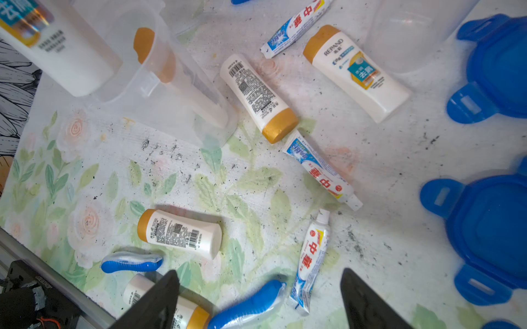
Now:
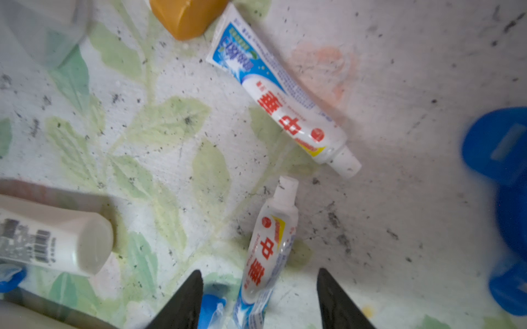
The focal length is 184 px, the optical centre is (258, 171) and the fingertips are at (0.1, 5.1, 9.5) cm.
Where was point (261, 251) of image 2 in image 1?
[309, 250]
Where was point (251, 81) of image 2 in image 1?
[306, 163]
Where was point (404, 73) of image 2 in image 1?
[383, 160]
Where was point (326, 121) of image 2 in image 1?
[343, 181]
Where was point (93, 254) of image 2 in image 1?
[215, 247]
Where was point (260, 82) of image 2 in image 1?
[310, 163]
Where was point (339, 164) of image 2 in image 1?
[350, 203]
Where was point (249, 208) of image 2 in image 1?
[302, 227]
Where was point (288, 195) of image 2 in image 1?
[324, 218]
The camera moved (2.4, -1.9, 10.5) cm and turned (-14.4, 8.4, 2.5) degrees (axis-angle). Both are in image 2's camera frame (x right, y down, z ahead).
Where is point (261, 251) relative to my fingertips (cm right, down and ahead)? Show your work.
In image 1: (309, 250)
Lens distortion: small, but non-square pixels can throw off triangulation
Depth by eye ≈ 10.6 cm
Right of the camera ≈ 0.2 cm
Down from the camera ≈ 4.3 cm
From the fingertips = (right, down, depth) − fingertips = (0.2, 4.3, 10.6) − (0.1, 5.1, 9.5) = (0.1, -0.8, 1.1) cm
Between the fingers? maybe
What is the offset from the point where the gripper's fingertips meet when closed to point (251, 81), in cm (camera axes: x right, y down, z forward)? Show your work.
In image 1: (306, 163)
Lens distortion: small, but non-square pixels can throw off triangulation
Depth by eye ≈ 9.0 cm
Right of the camera ≈ -0.3 cm
Down from the camera ≈ -4.1 cm
From the fingertips = (right, down, depth) − fingertips = (-0.3, -4.1, 9.0) − (0.1, 5.1, 9.5) = (-0.4, -9.2, -0.5) cm
Between the fingers? no
